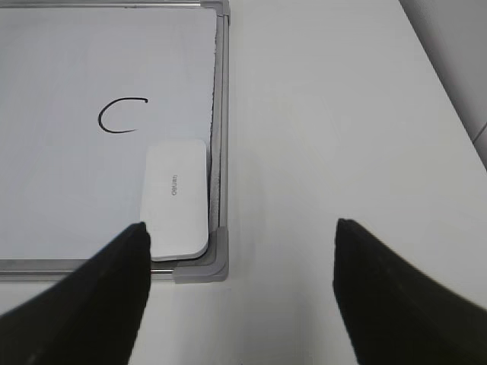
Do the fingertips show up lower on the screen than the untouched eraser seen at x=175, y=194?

Yes.

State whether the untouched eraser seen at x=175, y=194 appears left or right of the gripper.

The untouched eraser seen at x=175, y=194? left.

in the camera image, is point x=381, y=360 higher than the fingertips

No.

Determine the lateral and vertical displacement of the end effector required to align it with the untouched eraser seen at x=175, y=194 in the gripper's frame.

Move the gripper 6.0 centimeters to the left and 9.8 centimeters down.

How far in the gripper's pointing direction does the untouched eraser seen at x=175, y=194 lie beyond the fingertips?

The untouched eraser seen at x=175, y=194 is 22.0 centimeters ahead.

